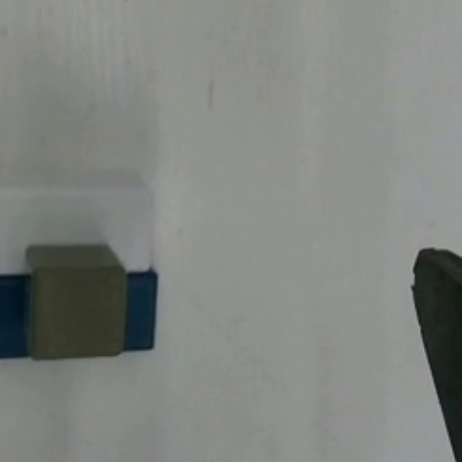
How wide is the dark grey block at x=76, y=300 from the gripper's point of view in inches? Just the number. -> 1.2
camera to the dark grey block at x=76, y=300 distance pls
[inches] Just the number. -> 9.1
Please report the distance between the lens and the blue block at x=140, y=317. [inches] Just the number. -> 10.4
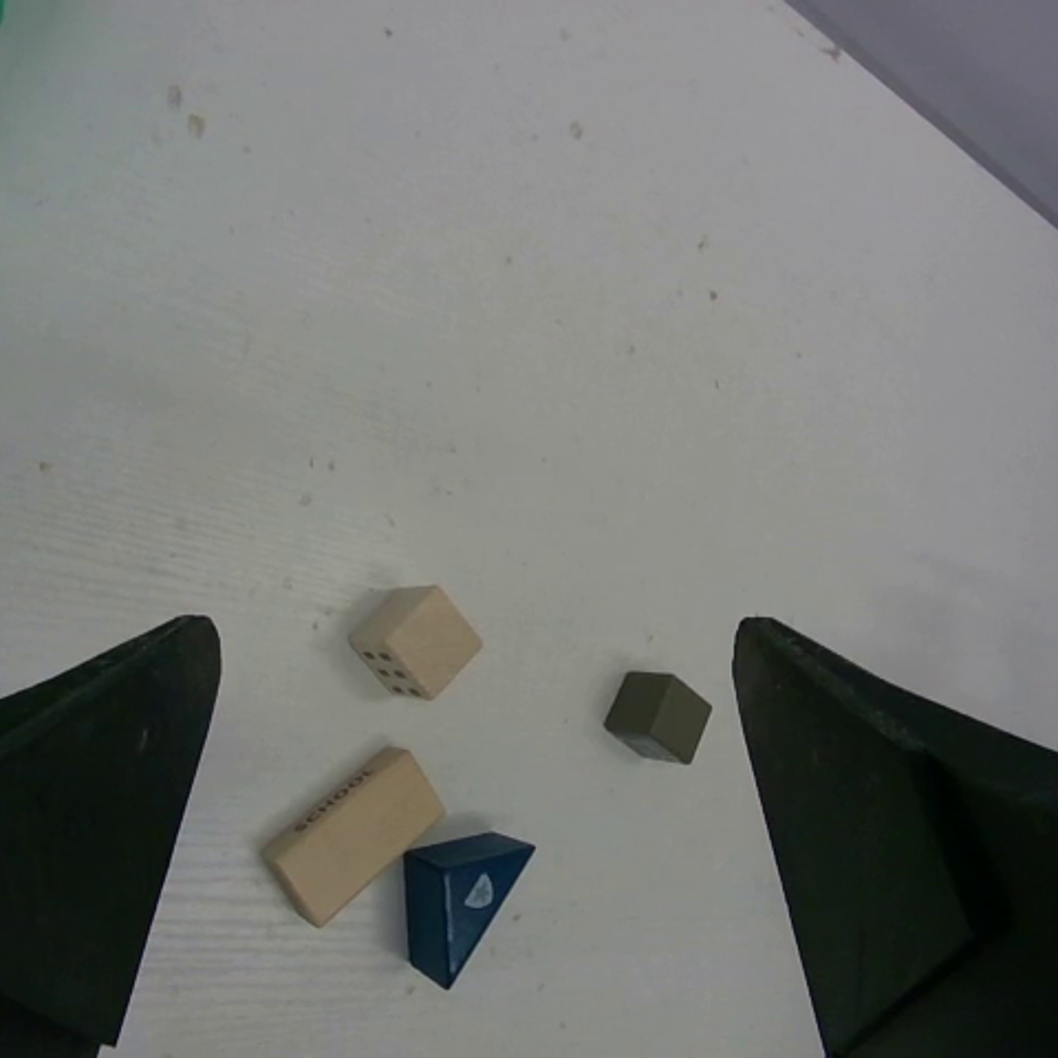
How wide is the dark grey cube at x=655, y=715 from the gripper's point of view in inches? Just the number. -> 1.6
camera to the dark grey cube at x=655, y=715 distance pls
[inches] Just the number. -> 14.2
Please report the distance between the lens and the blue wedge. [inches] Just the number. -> 11.7
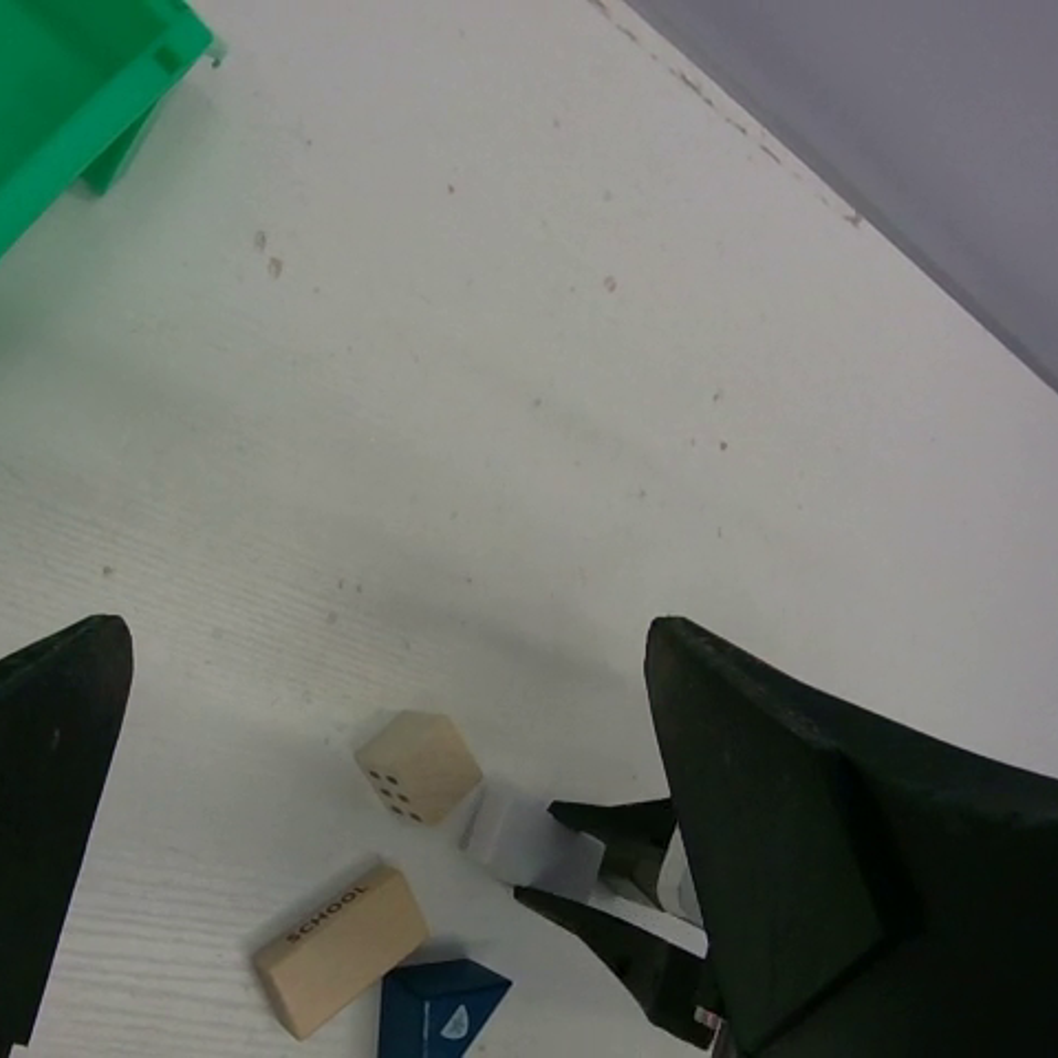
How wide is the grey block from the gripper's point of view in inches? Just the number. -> 1.3
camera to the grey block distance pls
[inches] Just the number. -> 14.4
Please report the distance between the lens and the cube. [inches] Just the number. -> 12.2
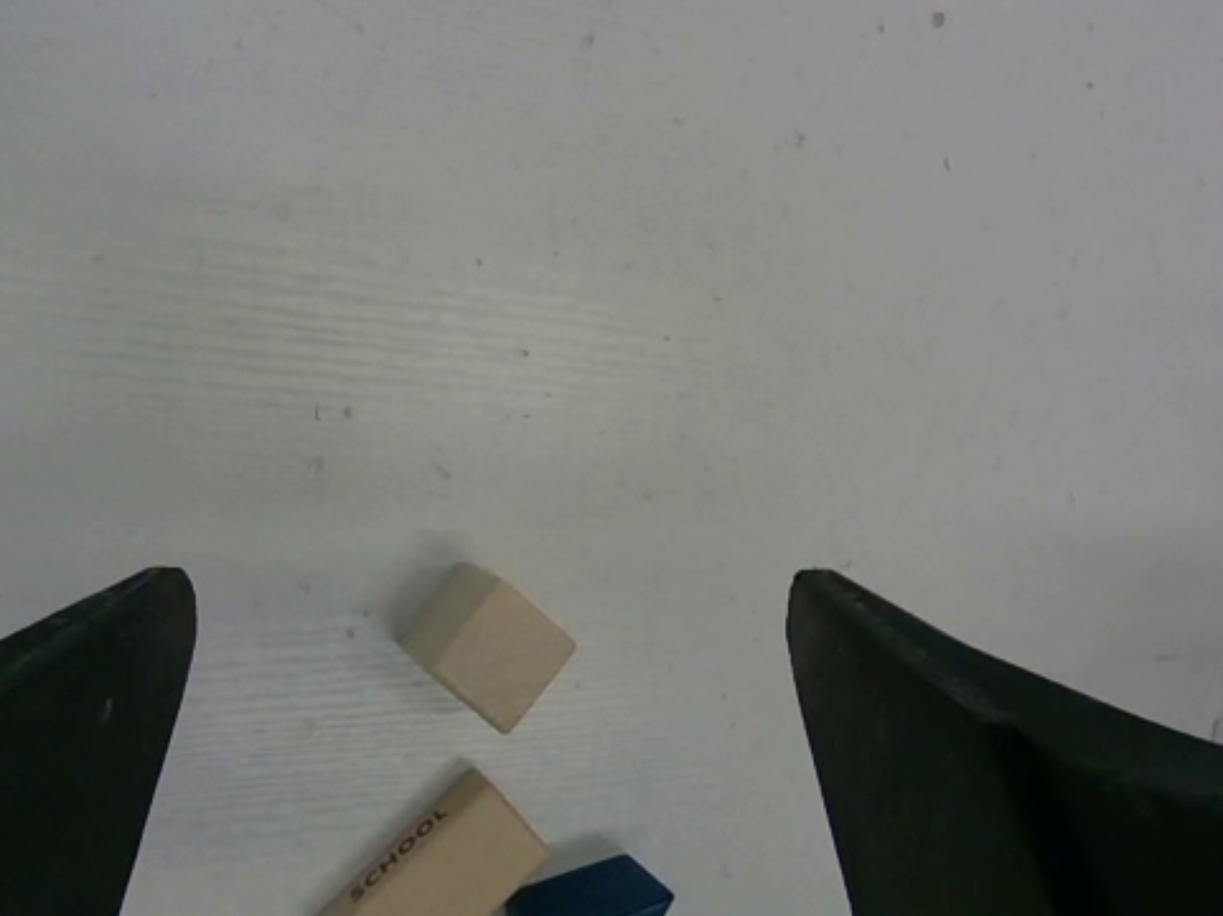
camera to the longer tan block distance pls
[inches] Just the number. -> 10.3
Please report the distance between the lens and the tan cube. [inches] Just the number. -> 9.8
